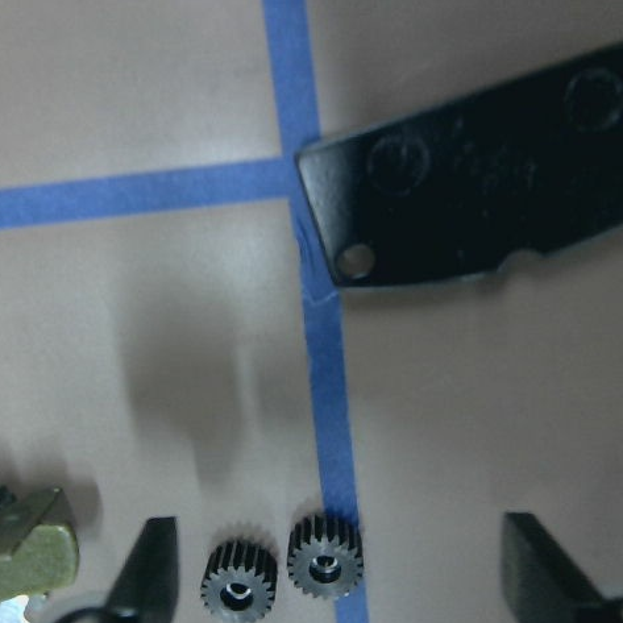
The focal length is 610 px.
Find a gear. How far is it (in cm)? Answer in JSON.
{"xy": [325, 563], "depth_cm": 17.7}
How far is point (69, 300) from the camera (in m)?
0.164
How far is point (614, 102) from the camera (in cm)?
13.5
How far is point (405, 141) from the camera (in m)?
0.139
